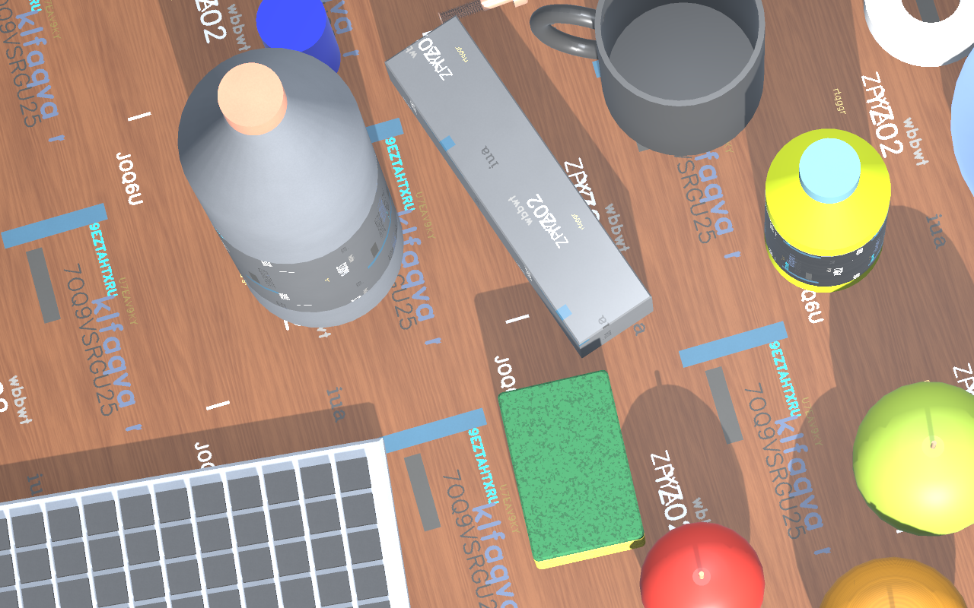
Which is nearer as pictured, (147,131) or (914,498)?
(914,498)

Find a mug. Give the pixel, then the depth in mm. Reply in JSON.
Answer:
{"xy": [670, 65], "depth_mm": 2129}

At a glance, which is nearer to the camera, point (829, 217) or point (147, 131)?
point (829, 217)

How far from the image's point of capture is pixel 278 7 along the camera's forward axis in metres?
2.07

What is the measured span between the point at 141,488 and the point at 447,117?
9.85 inches

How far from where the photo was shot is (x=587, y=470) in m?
2.06

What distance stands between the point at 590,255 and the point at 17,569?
33.8cm

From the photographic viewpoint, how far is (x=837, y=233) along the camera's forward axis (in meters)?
2.00

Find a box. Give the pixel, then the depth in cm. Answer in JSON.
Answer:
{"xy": [519, 186], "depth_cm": 208.6}

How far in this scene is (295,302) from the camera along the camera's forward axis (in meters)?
2.05

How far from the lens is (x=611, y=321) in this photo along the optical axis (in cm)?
206.8

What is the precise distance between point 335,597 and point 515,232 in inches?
8.28

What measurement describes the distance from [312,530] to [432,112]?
22.6cm

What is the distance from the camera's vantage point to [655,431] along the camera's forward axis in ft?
6.87

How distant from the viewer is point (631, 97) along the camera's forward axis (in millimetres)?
2037

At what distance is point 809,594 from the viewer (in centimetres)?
207.0

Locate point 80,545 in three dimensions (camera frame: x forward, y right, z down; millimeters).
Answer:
(2082, -210, 125)

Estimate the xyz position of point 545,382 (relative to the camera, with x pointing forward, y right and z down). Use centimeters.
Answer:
(206.7, 3.0, 4.0)
